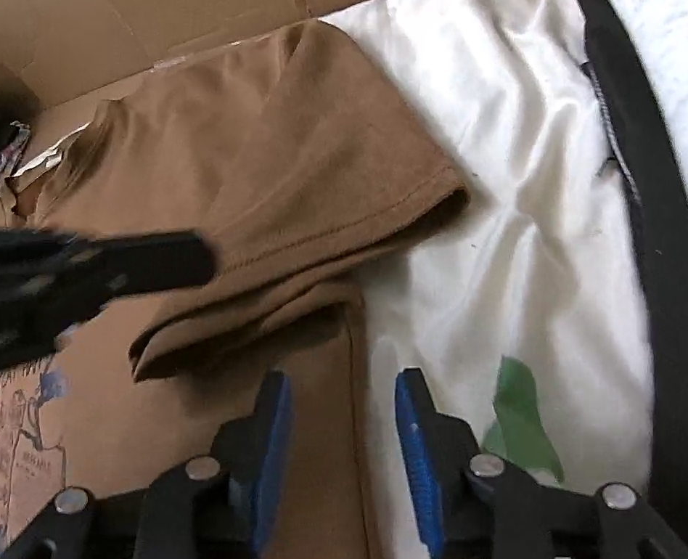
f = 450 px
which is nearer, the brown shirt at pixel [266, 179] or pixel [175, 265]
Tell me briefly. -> Pixel [175, 265] is in front.
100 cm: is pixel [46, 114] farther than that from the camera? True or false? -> False.
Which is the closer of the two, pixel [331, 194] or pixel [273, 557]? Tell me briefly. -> I'd say pixel [273, 557].
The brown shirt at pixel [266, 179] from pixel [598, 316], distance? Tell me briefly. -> Around 16.2 cm, point to point.
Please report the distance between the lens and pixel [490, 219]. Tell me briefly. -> 17.3 cm or so.
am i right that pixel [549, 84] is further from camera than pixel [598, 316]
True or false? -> True.
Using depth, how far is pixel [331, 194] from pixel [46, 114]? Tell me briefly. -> Roughly 60.6 cm in a straight line.
